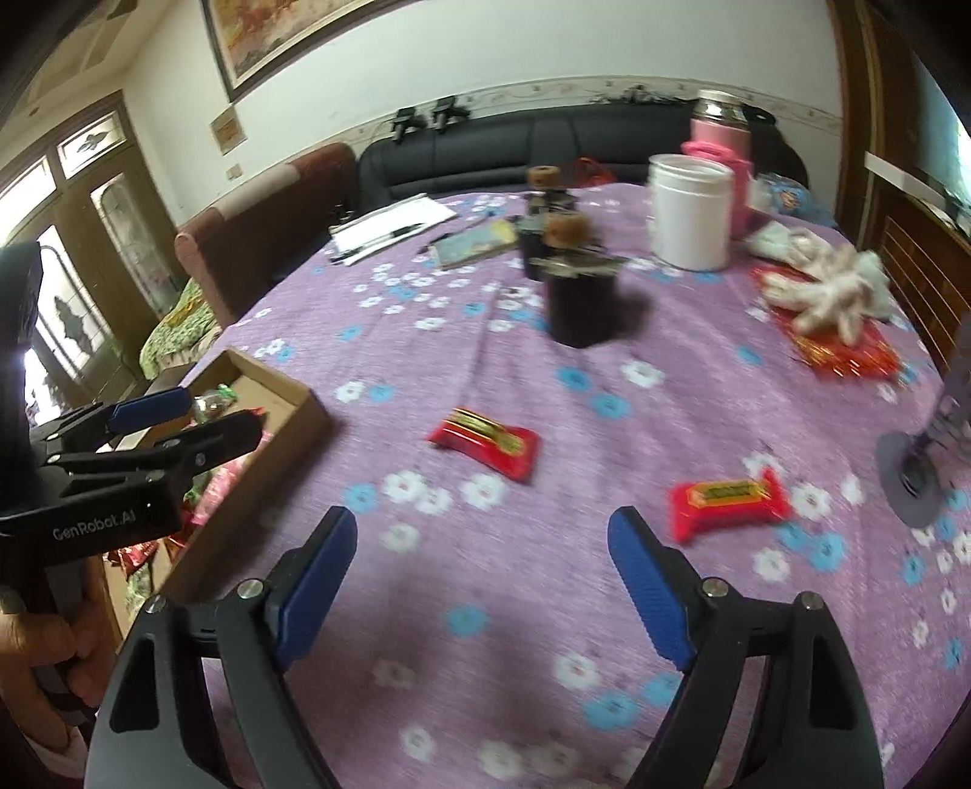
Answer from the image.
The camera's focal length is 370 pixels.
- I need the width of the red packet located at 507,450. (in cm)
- ~2.5 centimetres.
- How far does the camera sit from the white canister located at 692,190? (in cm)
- ~25.4 centimetres.
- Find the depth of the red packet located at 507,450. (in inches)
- ~8.4 inches.
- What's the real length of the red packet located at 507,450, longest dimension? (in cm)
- ~5.8 centimetres.
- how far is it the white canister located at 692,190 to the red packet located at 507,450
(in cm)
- ~28.3 centimetres.
